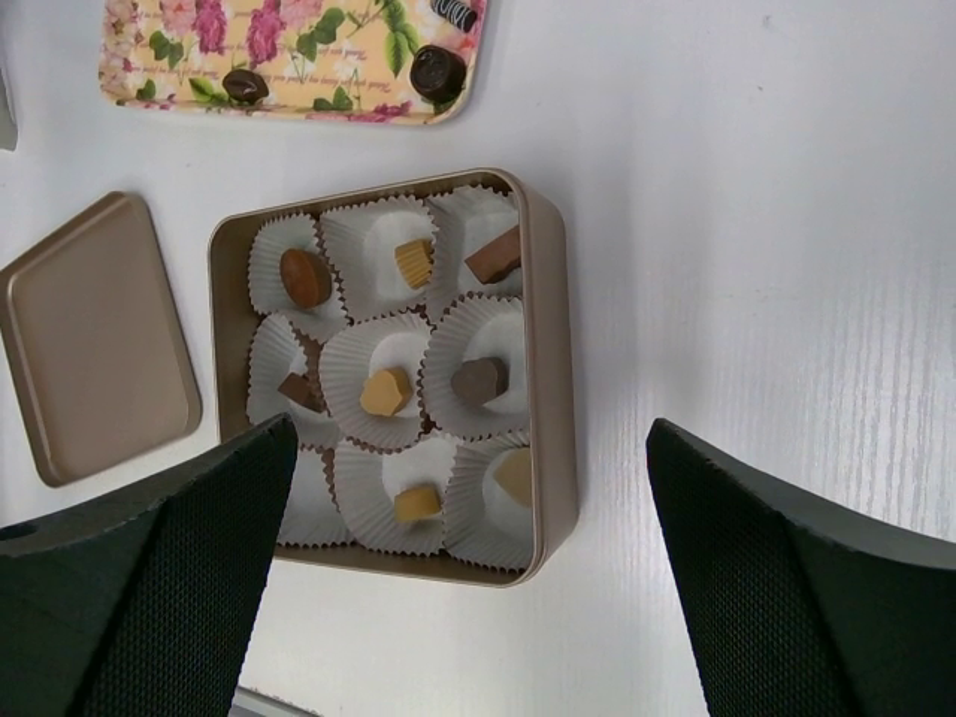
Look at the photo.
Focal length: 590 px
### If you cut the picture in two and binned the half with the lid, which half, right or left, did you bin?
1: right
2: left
2

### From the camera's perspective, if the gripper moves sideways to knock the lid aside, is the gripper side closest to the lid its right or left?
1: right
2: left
2

